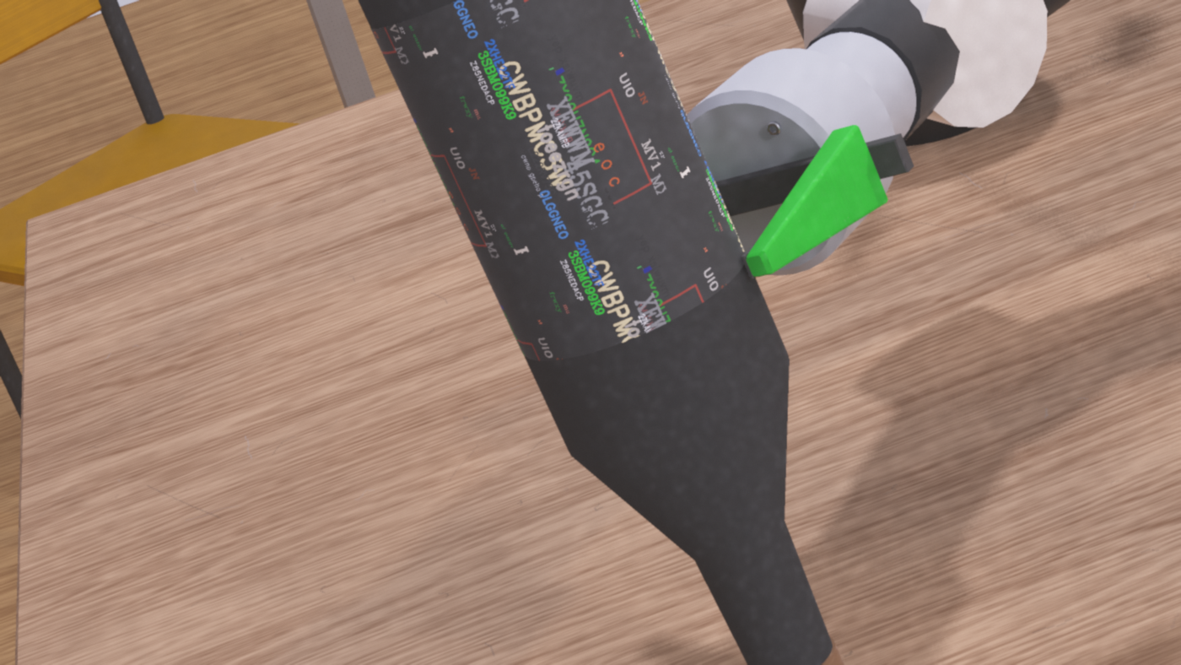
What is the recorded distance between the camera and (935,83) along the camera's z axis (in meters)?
0.751

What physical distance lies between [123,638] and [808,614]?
0.325m

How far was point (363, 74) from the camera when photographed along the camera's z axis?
3517 millimetres

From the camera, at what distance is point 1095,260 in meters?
0.876

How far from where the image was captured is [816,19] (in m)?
0.810

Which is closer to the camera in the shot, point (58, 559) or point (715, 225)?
point (715, 225)

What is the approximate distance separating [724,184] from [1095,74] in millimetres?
437

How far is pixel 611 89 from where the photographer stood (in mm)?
564

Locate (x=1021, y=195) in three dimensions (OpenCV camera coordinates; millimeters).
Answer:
(207, -66, 949)

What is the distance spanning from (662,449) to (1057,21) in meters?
0.625

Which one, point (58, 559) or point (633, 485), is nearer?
point (633, 485)

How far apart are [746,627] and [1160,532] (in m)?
0.165

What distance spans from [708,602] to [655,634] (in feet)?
0.079

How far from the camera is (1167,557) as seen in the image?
0.684m

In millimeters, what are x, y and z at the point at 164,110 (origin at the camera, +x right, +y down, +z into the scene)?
(-972, -508, 4504)

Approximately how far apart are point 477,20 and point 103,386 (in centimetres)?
55.4

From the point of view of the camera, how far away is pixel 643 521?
0.791 metres

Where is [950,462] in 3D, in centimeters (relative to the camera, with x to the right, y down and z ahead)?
(14.0, 5.1, 76.9)

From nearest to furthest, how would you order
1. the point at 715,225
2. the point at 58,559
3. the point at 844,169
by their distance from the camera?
the point at 715,225
the point at 844,169
the point at 58,559

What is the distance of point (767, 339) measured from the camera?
601 millimetres

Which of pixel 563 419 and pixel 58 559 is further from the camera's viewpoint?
pixel 58 559

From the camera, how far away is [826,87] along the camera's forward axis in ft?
2.224

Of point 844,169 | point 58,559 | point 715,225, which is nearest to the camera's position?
point 715,225
